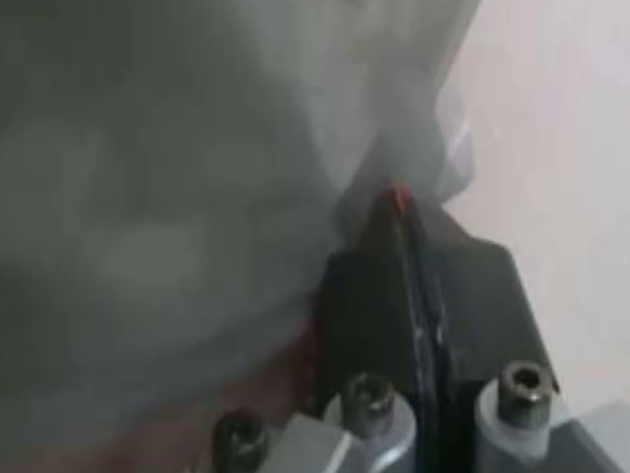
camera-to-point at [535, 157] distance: 0.53 m
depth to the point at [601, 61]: 0.49 m
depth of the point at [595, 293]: 0.53 m
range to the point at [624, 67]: 0.49 m
